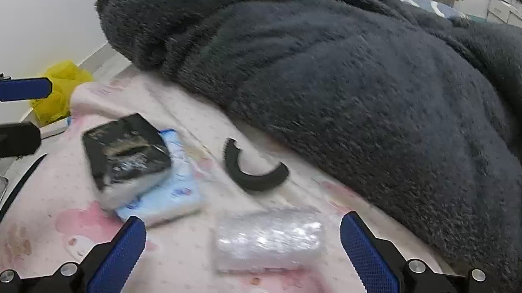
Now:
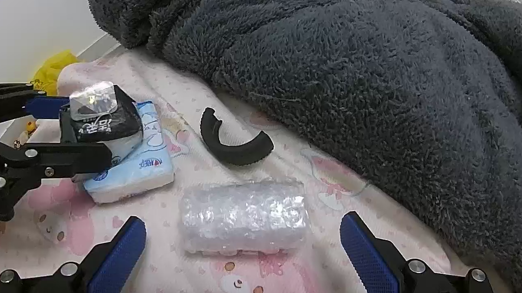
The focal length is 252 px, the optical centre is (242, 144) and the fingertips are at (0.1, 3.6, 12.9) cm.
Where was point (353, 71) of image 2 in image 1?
[362, 110]
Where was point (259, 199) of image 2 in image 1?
[283, 225]
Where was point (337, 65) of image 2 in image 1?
[348, 104]
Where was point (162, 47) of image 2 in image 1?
[177, 71]
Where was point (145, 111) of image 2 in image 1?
[169, 139]
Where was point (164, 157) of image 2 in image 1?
[192, 186]
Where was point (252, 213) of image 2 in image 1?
[278, 238]
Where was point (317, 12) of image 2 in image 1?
[329, 49]
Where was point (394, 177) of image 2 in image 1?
[394, 201]
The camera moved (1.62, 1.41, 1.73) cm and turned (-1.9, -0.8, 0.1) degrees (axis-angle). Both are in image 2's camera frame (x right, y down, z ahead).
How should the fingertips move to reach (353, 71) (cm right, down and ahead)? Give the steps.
Same point in image 1: (362, 110)
Lens distortion: too large to triangulate
Estimated depth ≈ 12.7 cm
Right of the camera ≈ 6.2 cm
Down from the camera ≈ -4.1 cm
Offset = (right, down, depth) - fingertips = (6.2, -4.1, 12.7) - (0.1, 3.6, 12.9) = (6.1, -7.7, -0.2) cm
Would the fingertips close on that exact spot? no
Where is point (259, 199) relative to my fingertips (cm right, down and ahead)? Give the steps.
Same point in image 1: (283, 225)
Lens distortion: small
Corrected for the turn = (283, 225) rotated by (1.9, 0.8, -0.1) degrees = (286, 216)
Shift in x = 286 - 259 = 27 px
Pixels from centre = 286 - 242 = 44 px
Depth = (focal length × move right - pixels from centre × move ahead) / shift = (252 × 1.62 - 44 × 1.73) / 27 = (408.24 - 76.12) / 27 = 332.12 / 27 = 12.3 cm
Right of the camera = (x - centre x) × depth / focal length = (259 - 242) × 12.3 / 252 = 0.8 cm
Down from the camera = (y - centre y) × depth / focal length = (199 - 144) × 12.3 / 252 = 2.7 cm
Offset = (right, down, depth) - fingertips = (0.8, 2.7, 12.3) - (0.1, 3.6, 12.9) = (0.7, -0.9, -0.6) cm
Would the fingertips close on that exact spot? maybe
